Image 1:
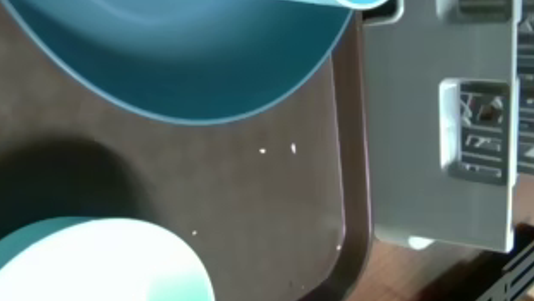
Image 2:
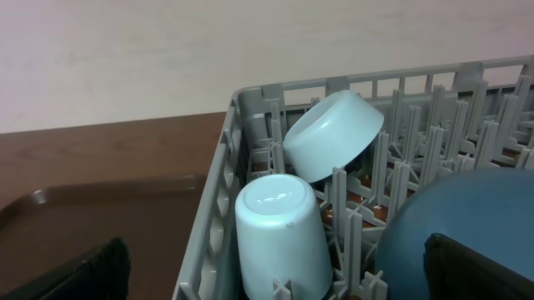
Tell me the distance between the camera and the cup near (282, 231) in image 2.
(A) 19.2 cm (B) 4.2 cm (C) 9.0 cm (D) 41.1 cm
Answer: (A)
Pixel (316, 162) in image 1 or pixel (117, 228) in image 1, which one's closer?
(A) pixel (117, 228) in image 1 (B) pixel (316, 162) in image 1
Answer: (A)
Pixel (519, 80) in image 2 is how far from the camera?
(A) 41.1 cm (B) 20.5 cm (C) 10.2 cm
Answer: (A)
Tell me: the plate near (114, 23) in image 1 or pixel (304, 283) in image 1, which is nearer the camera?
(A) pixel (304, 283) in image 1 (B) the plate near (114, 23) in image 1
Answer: (B)
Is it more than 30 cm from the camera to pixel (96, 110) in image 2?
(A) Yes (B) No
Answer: (A)
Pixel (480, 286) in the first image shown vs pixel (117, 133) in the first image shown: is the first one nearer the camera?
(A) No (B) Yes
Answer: (A)
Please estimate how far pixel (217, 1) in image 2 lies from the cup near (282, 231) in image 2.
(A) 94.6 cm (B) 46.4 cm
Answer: (B)
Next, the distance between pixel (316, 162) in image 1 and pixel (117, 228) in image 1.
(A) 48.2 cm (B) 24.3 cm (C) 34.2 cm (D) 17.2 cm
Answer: (D)
